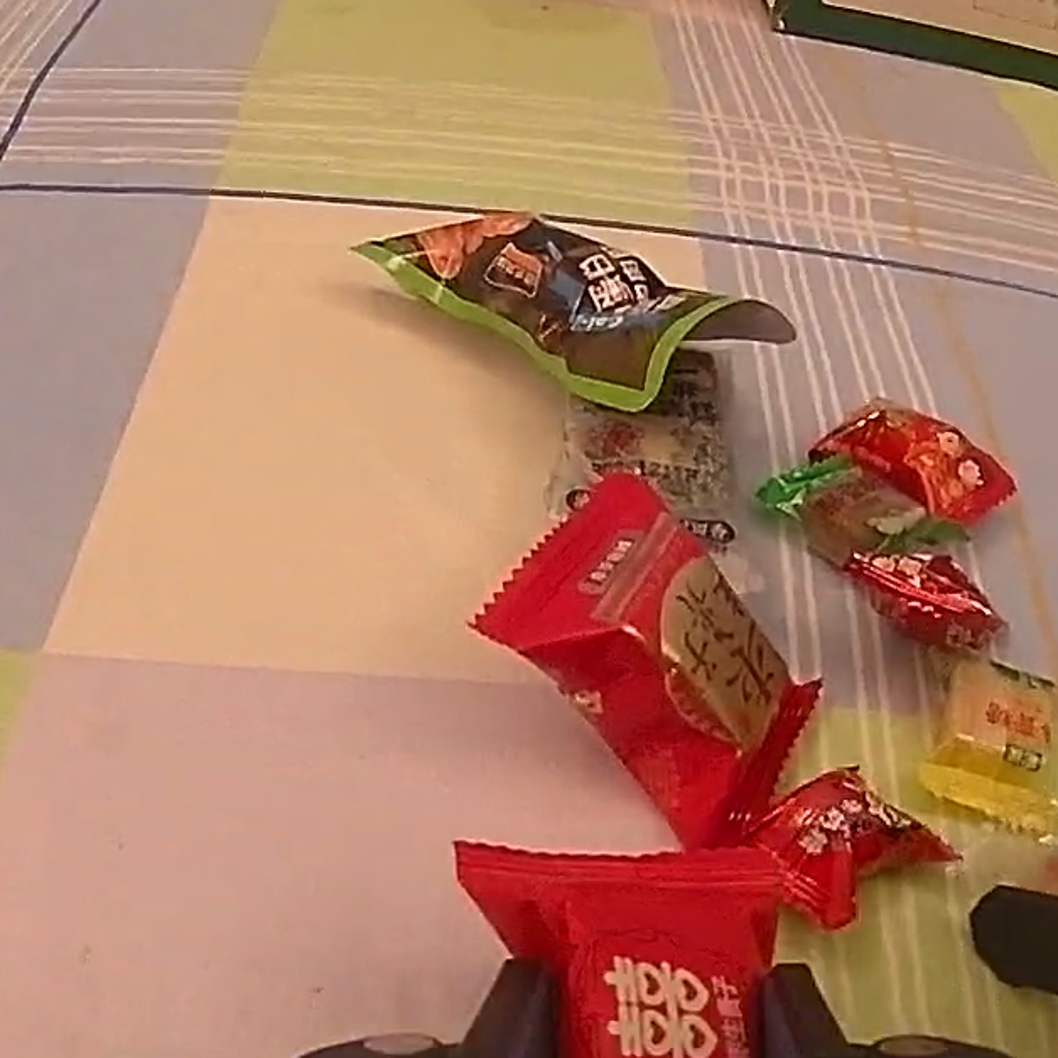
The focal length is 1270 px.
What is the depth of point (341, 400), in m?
0.30
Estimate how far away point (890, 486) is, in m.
0.29
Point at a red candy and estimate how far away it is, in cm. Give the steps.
Location: (625, 611)
Endpoints: (545, 539), (778, 779)
Apparent size = √((778 − 545)² + (779 − 539)²) = 334 px
Real size ≈ 6.3 cm
Distance from the camera = focal length × real size ÷ apparent size = 1270 × 6.3 ÷ 334 = 24.0 cm
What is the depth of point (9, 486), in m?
0.26
